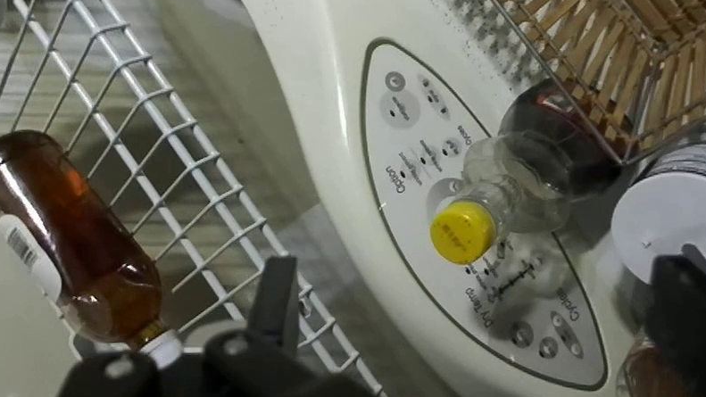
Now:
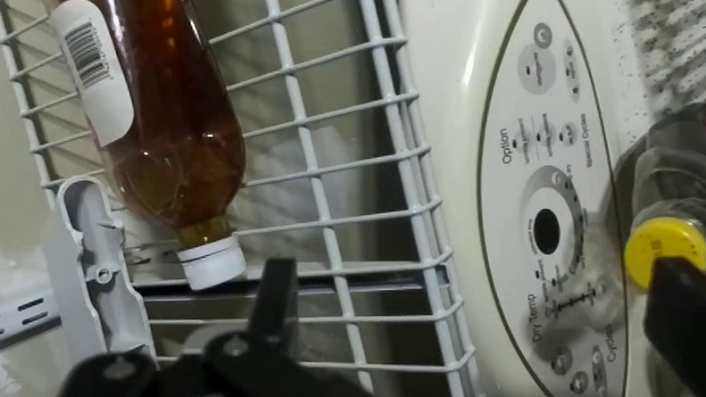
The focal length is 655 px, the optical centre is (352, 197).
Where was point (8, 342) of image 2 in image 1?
out of view
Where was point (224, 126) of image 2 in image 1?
[133, 257]
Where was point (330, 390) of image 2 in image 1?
on the gripper
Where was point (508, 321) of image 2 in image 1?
[454, 318]
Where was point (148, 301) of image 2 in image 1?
out of view
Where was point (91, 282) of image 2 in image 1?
out of view
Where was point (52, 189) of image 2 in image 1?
hidden
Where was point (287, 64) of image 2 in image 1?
[157, 200]
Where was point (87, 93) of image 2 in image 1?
[33, 272]
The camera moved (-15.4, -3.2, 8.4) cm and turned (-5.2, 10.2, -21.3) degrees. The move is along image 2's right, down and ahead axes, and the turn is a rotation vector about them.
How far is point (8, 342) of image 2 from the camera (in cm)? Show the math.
Same point in image 1: out of view, so can't triangulate
Depth ≈ 45.0 cm
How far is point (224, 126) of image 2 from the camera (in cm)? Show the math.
Same point in image 1: (133, 257)
Lens distortion: small
Corrected for the turn = (133, 257) rotated by (5.2, -10.2, 21.3) degrees = (-1, 88)
Parallax in x = -1 - 224 = -225 px
Pixels from centre = -1 - 352 = -353 px
Depth = (focal length × move right - pixels from centre × move ahead) / parallax = (655 × (-15.4) - (-353) × 8.4) / (-225) = (-10087 - (-2965.2)) / (-225) = -7121.8 / (-225) = 31.7 cm
